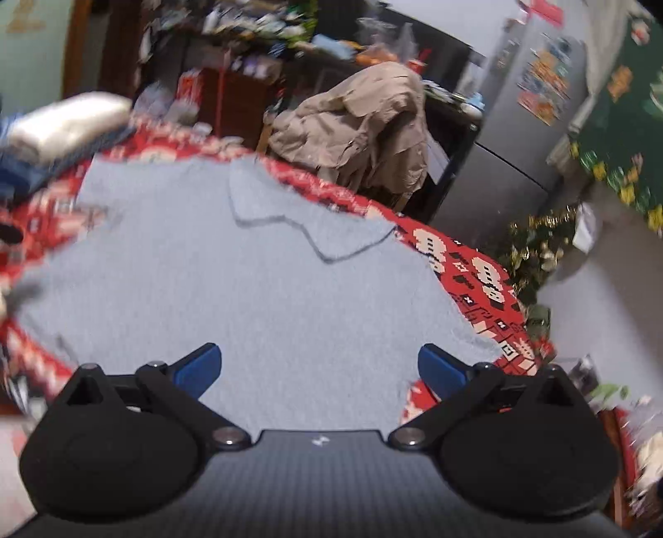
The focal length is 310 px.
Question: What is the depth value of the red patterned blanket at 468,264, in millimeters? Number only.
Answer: 528

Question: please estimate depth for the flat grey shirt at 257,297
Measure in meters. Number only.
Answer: 0.305

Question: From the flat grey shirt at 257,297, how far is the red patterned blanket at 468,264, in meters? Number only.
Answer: 0.409

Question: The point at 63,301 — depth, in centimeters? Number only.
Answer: 21.2

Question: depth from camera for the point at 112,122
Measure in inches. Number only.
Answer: 15.8

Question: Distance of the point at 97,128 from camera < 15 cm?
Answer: no

